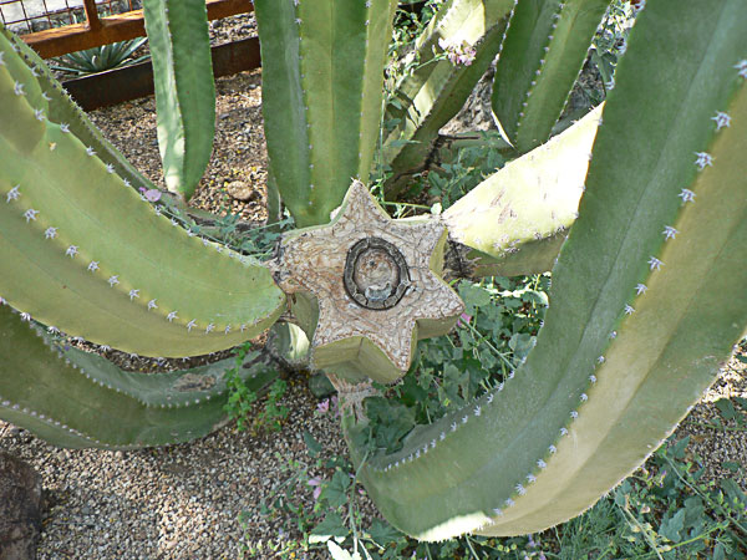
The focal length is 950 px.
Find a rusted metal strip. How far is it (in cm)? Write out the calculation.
Pixel: (145, 75)
Edges: (72, 95), (257, 52)
Size in pixels = sqrt((257 - 72)^2 + (95 - 52)^2) = 190 px
Actual size: about 42.0 cm
Depth = focal length * actual size / size in pixels = 950 * 42.0 / 190 = 210.0 cm
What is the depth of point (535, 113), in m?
1.50
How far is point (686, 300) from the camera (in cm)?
90.3
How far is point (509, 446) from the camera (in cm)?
103.2
